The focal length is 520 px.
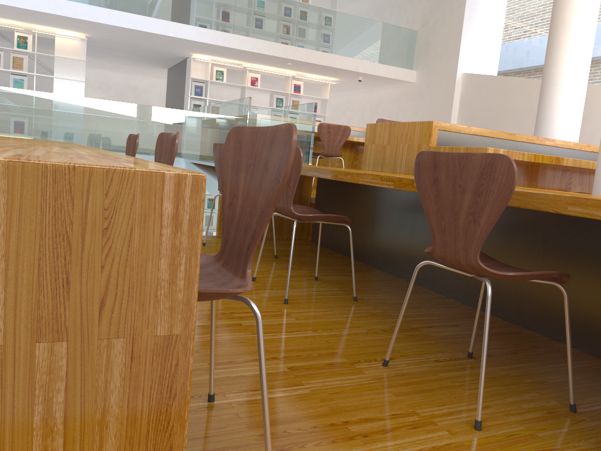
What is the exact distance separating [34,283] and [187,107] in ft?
31.1

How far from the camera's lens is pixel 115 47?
9.33 m

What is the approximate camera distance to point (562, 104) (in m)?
5.19

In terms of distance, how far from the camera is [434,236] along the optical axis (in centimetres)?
153

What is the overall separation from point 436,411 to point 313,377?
1.18ft

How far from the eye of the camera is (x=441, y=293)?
2.75 metres

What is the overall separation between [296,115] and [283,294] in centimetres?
246

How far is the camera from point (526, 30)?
8147 mm

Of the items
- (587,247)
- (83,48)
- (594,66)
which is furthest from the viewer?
(83,48)

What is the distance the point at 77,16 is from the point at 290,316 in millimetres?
7000

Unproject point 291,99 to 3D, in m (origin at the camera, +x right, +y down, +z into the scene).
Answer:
(-0.17, -2.51, 10.36)

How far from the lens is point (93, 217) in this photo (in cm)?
44

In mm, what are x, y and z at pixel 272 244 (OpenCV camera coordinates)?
(-210, 141, 3846)

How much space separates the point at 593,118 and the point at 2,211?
773 cm

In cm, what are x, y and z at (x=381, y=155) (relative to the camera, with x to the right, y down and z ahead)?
(58, -50, 370)

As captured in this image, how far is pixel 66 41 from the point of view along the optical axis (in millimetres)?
8453

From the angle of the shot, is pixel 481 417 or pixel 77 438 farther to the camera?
pixel 481 417

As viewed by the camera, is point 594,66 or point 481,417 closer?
point 481,417

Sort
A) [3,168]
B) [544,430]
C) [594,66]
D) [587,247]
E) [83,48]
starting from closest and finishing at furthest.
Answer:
[3,168]
[544,430]
[587,247]
[594,66]
[83,48]

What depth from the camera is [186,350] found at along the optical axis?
50 cm

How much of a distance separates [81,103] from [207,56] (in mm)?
2618

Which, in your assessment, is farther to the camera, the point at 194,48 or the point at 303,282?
the point at 194,48

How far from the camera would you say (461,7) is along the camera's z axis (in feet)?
29.3
